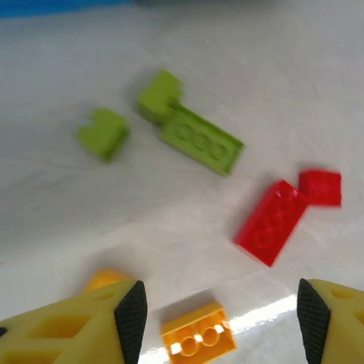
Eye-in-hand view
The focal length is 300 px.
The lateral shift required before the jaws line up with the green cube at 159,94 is four centimetres left.
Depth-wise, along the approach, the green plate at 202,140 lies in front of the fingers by sixteen centimetres.
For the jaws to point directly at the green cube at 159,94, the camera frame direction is up.
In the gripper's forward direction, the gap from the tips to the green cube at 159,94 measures fifteen centimetres.
